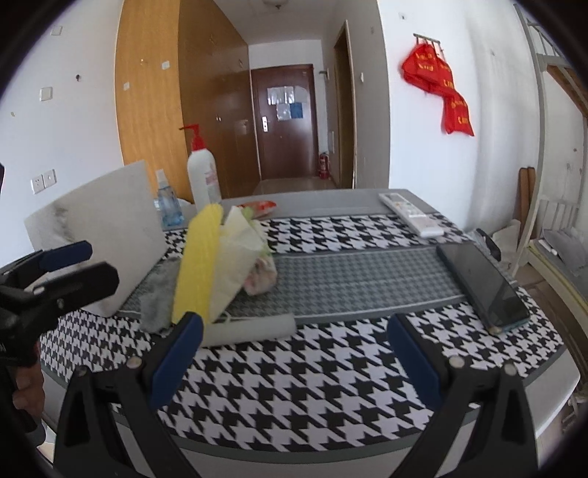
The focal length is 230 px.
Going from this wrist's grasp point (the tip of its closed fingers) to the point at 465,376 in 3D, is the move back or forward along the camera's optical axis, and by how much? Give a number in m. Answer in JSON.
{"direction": "back", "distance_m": 0.077}

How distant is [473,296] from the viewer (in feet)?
0.60

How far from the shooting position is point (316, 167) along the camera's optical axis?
3.71m

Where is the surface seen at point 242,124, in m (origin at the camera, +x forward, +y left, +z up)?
(2.597, 0.687, 1.667)

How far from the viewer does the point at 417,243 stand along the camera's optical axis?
0.991 ft

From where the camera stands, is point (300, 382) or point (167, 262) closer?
point (300, 382)

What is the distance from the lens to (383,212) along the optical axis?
0.41 meters

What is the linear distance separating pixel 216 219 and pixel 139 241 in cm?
17.1

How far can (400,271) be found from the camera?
9.96 inches

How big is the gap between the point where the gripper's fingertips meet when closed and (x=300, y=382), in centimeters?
6.6

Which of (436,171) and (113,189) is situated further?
(436,171)

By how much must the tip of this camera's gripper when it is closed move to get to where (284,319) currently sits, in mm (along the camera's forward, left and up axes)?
(62, 9, -24)

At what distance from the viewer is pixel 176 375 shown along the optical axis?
73 millimetres

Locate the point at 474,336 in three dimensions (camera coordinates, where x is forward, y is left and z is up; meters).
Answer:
(0.153, -0.173, -0.083)

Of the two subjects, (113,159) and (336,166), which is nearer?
(113,159)

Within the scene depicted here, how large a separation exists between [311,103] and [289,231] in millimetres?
3653

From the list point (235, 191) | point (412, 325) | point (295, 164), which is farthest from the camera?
point (295, 164)

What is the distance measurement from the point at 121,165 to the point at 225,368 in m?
1.78

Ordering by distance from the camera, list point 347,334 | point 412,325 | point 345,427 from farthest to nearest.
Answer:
1. point 347,334
2. point 345,427
3. point 412,325

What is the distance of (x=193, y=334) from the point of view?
0.09 meters

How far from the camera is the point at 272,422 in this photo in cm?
12.1

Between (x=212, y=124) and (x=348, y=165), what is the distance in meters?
1.68

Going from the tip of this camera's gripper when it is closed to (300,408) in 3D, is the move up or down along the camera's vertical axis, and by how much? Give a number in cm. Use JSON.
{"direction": "down", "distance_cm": 7.5}

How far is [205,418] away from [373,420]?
4.71 inches

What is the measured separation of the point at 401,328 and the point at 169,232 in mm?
447

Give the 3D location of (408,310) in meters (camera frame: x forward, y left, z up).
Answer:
(0.199, -0.114, -0.060)

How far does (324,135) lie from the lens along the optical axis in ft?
11.18
